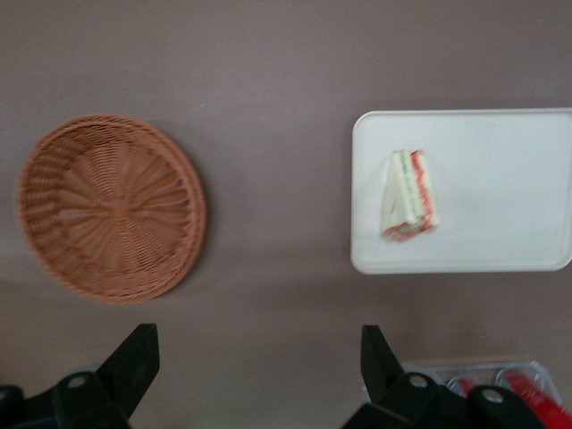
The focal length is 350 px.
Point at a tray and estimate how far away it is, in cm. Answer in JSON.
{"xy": [500, 161], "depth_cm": 56.0}
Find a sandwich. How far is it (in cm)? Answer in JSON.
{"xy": [408, 195], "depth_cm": 52.0}
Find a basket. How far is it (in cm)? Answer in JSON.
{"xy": [112, 206], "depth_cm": 57.1}
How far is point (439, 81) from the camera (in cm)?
54.2
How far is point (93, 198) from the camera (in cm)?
57.0
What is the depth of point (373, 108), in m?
0.550
